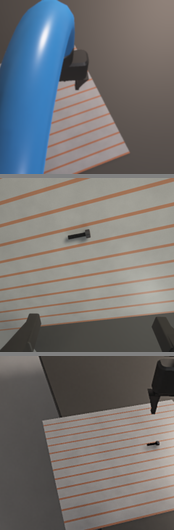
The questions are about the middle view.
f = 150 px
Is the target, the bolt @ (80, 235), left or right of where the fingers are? Relative to my fingers, the bolt @ (80, 235) is on my left.
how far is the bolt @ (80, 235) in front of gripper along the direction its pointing Depth-wise, along the approach, the bolt @ (80, 235) lies in front of the fingers by 11 cm.
